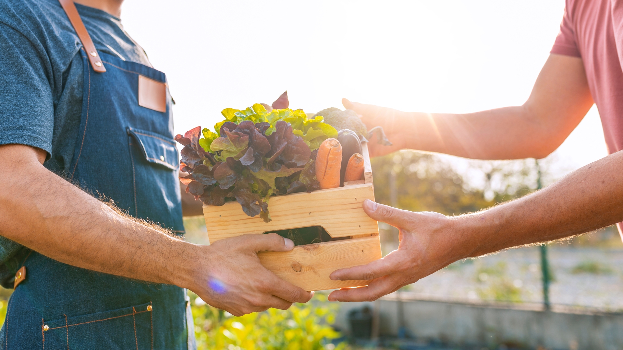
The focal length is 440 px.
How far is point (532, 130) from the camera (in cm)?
97.0
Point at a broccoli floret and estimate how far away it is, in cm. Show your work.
Pixel: (352, 124)
Opposite edges: (320, 111), (391, 143)
Span in the image = √((391 - 320)² + (143 - 111)²) = 78 px
Real span ≈ 13.5 cm
Depth = focal length × real span / span in the image = 440 × 13.5 / 78 = 76.2 cm
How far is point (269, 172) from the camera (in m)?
0.600
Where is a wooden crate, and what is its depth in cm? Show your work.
Pixel: (306, 215)
Opposite edges: (208, 233), (377, 230)
Span in the image = √((377 - 208)² + (233 - 230)²) = 169 px
Real span ≈ 24.4 cm
Depth = focal length × real span / span in the image = 440 × 24.4 / 169 = 63.5 cm
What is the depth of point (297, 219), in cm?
62.4
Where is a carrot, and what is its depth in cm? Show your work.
Pixel: (329, 163)
Opposite edges: (327, 187), (331, 138)
Span in the image = √((331 - 327)² + (187 - 138)²) = 49 px
Real span ≈ 6.9 cm
Depth = focal length × real span / span in the image = 440 × 6.9 / 49 = 62.0 cm
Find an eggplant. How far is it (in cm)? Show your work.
Pixel: (348, 149)
Opposite edges: (342, 185), (350, 130)
Span in the image = √((350 - 342)² + (185 - 130)²) = 56 px
Real span ≈ 8.6 cm
Depth = focal length × real span / span in the image = 440 × 8.6 / 56 = 67.6 cm
